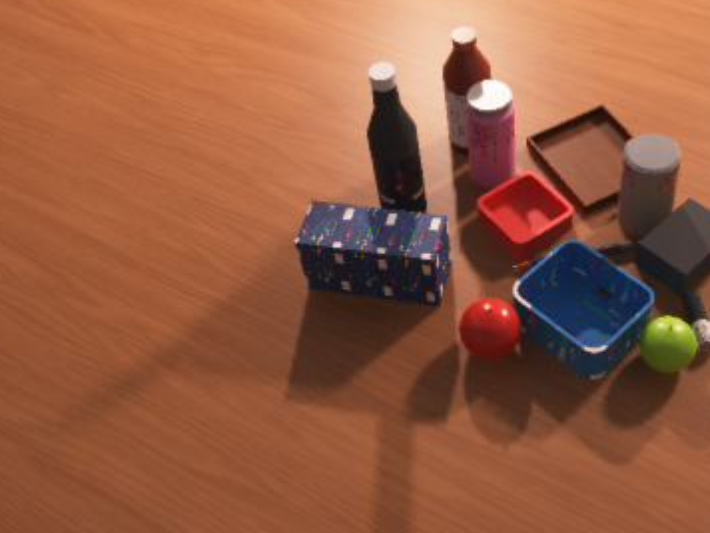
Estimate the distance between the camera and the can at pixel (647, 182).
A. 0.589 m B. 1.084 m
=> B. 1.084 m
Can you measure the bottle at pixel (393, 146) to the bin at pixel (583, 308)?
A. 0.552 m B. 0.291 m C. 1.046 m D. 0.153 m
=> B. 0.291 m
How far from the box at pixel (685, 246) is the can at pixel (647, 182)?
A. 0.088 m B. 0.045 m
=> A. 0.088 m
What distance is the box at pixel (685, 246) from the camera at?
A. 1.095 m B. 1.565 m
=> A. 1.095 m
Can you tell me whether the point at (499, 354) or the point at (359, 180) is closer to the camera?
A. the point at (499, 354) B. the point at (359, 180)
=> A. the point at (499, 354)
